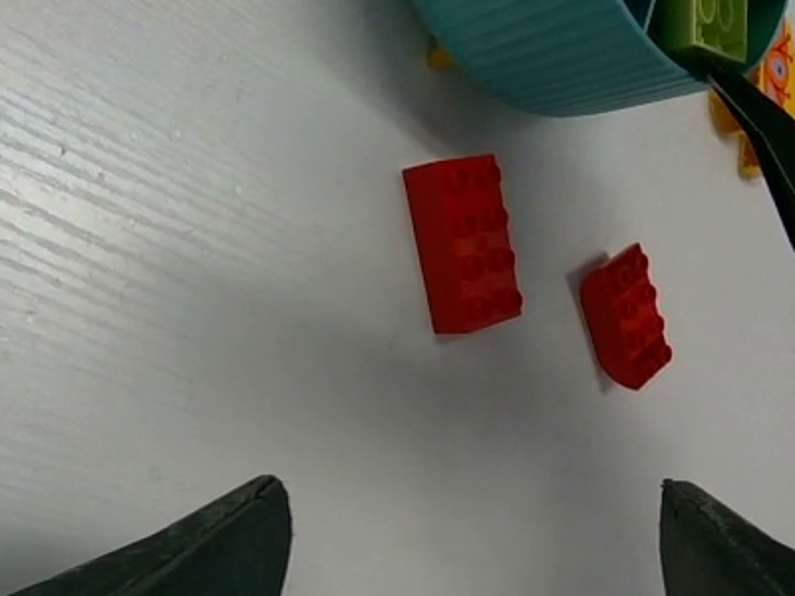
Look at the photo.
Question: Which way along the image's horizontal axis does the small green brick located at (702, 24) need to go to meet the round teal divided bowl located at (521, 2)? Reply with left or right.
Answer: left

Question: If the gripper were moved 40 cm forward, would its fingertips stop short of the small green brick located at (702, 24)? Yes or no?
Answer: no

